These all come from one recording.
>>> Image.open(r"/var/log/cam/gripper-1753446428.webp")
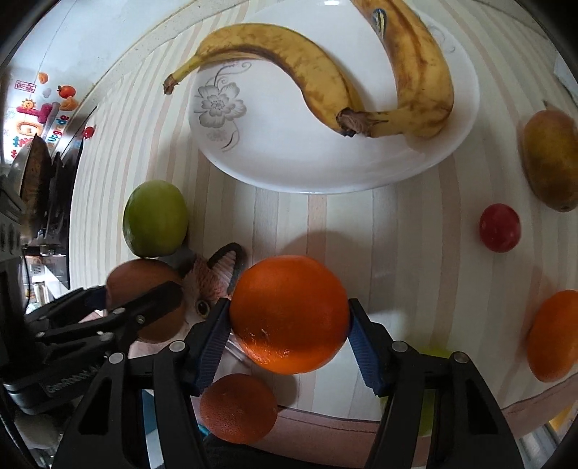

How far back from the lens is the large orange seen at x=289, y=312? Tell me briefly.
It's 9.2 cm away.
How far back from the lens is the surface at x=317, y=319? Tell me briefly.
It's about 9.2 cm away.
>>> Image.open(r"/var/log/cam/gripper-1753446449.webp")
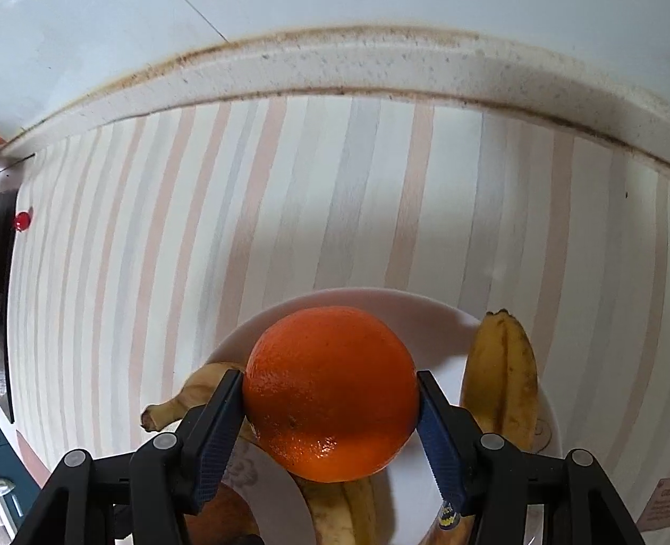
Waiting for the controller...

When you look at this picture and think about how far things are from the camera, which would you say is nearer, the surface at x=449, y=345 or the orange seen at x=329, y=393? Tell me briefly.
The orange seen at x=329, y=393, I think.
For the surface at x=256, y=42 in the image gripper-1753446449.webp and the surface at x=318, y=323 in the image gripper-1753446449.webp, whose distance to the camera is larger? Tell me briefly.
The farther one is the surface at x=256, y=42 in the image gripper-1753446449.webp.
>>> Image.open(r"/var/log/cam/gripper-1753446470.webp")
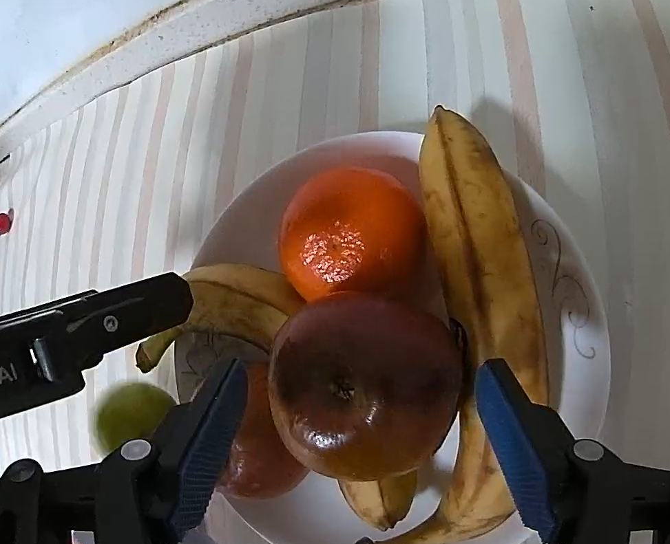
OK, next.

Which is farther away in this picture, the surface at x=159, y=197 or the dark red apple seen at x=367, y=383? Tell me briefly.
The surface at x=159, y=197, I'd say.
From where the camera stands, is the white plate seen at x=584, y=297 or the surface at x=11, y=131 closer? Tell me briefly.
The white plate seen at x=584, y=297 is closer.
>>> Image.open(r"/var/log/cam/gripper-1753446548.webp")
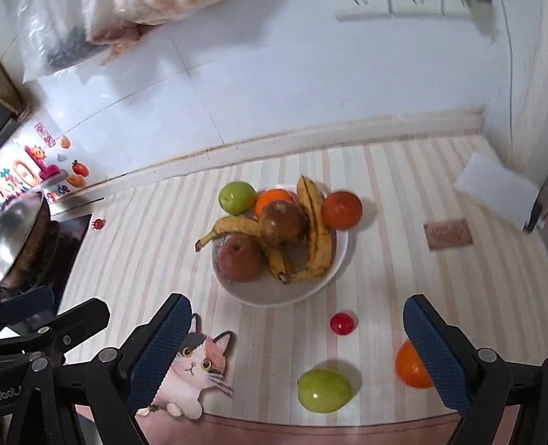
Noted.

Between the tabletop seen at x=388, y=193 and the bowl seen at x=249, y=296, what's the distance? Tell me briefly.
approx 26.6 cm
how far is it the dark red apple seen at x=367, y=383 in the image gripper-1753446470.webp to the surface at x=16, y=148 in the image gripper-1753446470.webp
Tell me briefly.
About 58.5 cm.
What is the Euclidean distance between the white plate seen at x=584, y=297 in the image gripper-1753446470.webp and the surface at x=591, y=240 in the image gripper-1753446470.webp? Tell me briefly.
Just about 3.9 cm.
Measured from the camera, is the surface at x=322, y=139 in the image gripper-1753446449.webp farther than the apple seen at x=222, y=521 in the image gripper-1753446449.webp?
yes
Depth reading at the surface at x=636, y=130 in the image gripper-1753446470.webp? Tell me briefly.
Maybe 15.5 cm.
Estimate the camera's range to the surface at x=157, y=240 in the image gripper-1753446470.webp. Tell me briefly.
It's roughly 27.7 cm from the lens.
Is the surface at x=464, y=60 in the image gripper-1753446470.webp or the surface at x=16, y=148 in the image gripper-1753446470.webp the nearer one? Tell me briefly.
The surface at x=464, y=60 in the image gripper-1753446470.webp is closer.
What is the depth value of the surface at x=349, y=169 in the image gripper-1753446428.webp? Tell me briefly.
Around 10.9 cm.
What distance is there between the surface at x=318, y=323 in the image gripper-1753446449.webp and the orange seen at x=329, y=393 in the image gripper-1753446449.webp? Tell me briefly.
Straight line: 2.3 cm.
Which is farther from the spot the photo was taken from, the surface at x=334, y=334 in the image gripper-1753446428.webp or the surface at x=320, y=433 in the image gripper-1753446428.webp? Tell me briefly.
The surface at x=320, y=433 in the image gripper-1753446428.webp is the farther one.
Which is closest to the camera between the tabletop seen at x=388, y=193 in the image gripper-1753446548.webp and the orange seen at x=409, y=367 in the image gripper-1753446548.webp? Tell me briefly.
It's the orange.
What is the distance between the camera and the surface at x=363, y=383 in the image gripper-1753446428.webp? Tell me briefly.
Its depth is about 12.1 cm.
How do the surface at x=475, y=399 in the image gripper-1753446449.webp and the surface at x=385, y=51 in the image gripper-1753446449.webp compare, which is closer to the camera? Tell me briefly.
Going with the surface at x=475, y=399 in the image gripper-1753446449.webp.
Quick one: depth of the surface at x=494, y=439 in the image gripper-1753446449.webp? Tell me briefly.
That's 7.0 cm.
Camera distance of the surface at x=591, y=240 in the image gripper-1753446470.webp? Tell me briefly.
I'd say 16.3 cm.
